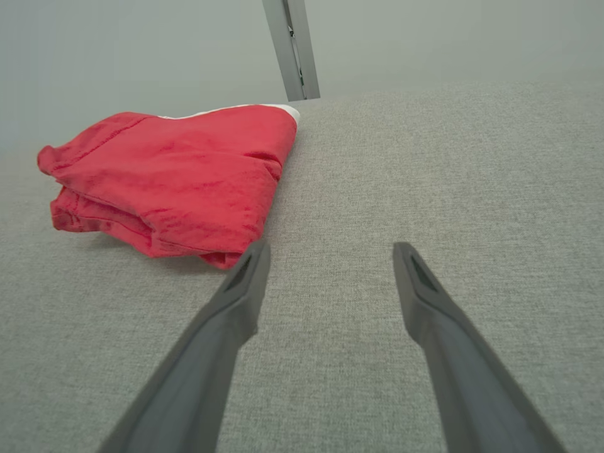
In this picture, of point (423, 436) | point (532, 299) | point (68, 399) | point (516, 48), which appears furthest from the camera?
point (516, 48)

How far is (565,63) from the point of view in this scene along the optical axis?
55.3 centimetres

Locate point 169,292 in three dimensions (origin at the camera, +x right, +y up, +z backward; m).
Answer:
(-0.081, -0.041, -0.195)

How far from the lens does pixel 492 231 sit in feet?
0.572

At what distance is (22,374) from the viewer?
0.183 m

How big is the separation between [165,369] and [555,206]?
217 mm

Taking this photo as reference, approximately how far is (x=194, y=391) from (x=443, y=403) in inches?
2.07

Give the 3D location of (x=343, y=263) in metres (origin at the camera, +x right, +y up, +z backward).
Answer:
(0.024, -0.022, -0.181)

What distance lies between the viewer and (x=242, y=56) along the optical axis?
2.144ft

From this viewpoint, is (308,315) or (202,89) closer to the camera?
(308,315)

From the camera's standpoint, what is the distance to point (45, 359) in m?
0.186

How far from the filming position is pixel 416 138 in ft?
0.847

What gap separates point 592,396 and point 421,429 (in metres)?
0.069

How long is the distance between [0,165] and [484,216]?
63.8 cm

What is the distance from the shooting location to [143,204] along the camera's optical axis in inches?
7.49

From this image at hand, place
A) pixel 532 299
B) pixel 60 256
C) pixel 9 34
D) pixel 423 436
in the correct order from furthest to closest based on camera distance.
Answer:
pixel 9 34 → pixel 60 256 → pixel 532 299 → pixel 423 436

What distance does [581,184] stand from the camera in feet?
0.608

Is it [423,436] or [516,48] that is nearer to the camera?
[423,436]

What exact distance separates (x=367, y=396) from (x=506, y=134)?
22.4 centimetres

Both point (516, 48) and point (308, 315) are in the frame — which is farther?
point (516, 48)

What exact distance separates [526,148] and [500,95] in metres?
0.107

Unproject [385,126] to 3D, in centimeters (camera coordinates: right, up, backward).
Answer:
(7.7, 9.2, -28.3)

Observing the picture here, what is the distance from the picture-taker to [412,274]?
88 mm
